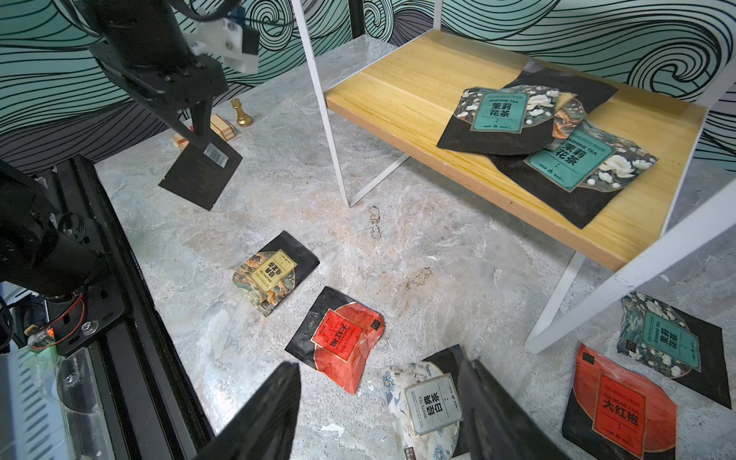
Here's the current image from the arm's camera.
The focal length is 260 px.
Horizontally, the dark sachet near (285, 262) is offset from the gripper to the left.
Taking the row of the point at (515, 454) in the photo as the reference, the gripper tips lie above it.
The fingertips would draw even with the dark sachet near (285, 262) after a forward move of 21.9 cm.
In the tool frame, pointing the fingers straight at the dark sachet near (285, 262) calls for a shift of 11.9 cm to the left and 10.2 cm down.
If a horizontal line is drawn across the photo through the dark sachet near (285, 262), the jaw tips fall below it.
